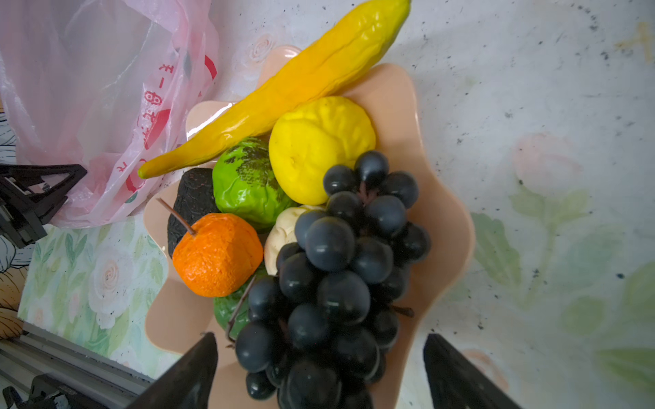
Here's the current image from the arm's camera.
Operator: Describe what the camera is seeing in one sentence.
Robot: A wavy-edged dish of fruit and vegetables, possibly fake, sits on a floral-patterned surface next to a pink plastic bag, with dark gripper fingers at the bottom.
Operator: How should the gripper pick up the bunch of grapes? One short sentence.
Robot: Close gently around the bunch and lift slowly so no grapes get squashed or pulled off.
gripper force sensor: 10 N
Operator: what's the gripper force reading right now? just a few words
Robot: 10 N
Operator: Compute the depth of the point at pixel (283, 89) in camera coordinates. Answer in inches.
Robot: 6.1
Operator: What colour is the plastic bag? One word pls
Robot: Pink
